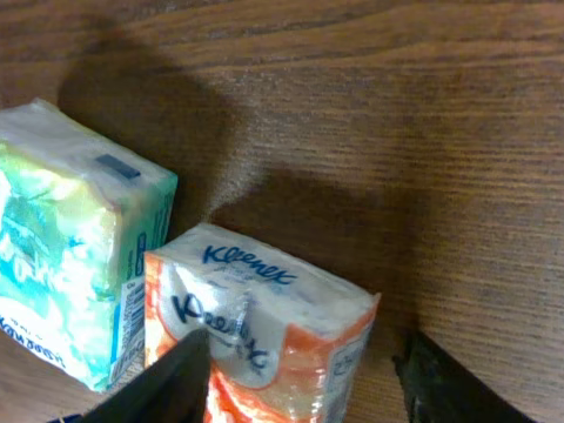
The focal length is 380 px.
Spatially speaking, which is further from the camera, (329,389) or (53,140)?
(53,140)

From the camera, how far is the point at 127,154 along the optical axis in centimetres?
10.4

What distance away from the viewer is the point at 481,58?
67 mm

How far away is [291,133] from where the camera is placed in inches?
3.51

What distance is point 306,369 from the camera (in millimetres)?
74

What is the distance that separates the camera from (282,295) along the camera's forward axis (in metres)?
0.08

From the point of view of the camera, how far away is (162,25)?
0.312ft

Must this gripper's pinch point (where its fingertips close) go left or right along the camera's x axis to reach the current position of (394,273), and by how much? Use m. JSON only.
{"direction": "right", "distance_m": 0.021}

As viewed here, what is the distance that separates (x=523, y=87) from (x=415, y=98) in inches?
0.75

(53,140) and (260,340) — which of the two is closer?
(260,340)

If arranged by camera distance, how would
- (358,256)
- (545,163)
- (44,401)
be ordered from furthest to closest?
(44,401) → (358,256) → (545,163)

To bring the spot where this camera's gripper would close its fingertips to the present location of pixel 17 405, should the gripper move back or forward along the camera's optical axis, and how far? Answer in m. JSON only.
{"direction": "forward", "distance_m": 0.122}

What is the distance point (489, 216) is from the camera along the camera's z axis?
0.08 meters

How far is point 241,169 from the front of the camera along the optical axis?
0.325 ft

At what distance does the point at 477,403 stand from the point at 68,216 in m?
0.09

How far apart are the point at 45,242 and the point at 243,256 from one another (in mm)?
52

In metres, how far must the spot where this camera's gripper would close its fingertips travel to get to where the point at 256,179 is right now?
0.04

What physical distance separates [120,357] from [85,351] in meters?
0.01

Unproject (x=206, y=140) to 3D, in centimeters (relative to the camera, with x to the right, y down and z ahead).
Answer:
(-2.0, -1.8, 10.1)

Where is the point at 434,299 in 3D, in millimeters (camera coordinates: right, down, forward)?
(36, 20, 87)

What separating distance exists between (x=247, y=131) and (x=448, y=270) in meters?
0.06

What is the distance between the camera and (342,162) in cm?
8.6

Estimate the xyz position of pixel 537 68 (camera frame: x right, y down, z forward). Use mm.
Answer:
(45, -25, 64)

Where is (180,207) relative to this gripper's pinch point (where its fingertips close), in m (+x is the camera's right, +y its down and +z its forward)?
(-0.035, -0.036, 0.018)

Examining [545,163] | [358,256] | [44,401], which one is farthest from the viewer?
[44,401]

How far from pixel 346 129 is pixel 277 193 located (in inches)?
0.95
